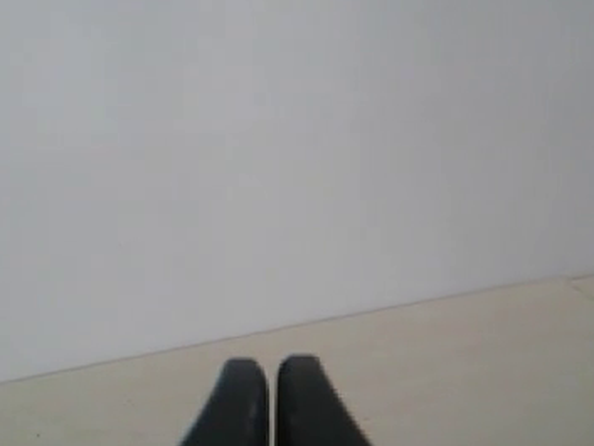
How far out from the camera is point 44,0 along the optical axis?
1.925 feet

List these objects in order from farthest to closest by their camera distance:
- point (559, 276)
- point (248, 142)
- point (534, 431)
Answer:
point (559, 276) → point (248, 142) → point (534, 431)

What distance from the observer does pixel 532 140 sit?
70.9 cm

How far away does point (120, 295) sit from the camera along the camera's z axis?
691 millimetres

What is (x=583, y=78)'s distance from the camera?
695mm

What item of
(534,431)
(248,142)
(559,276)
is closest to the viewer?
(534,431)

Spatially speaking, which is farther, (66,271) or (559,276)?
(559,276)

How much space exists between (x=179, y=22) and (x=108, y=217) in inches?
6.55

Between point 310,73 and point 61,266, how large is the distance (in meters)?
0.254

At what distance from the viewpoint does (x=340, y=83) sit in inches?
25.80

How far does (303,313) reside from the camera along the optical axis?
73.4 cm

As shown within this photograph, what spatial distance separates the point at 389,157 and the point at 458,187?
2.77 inches

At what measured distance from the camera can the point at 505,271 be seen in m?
0.758

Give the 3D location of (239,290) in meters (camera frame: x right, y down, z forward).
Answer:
(-0.049, 0.058, 0.712)

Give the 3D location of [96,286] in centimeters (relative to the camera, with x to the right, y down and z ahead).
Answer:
(-16.5, 5.3, 68.4)

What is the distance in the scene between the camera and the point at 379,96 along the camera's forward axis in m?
0.667

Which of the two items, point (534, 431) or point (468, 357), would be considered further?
point (468, 357)

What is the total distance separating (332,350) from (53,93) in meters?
0.311

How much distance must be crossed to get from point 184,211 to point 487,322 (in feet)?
0.916

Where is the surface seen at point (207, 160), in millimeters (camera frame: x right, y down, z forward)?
(-71, -50, 659)

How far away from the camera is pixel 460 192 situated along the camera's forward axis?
0.716 metres

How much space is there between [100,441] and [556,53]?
1.542ft

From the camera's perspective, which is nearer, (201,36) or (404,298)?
(201,36)
